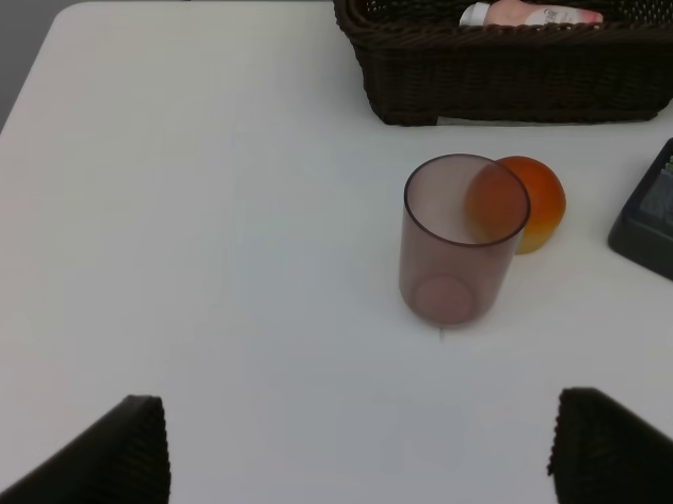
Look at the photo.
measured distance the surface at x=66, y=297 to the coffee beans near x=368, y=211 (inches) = not in view
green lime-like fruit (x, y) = not in this picture
measured depth of the surface at x=609, y=308 (inches) = 17.1
cup pixel = x=459, y=246
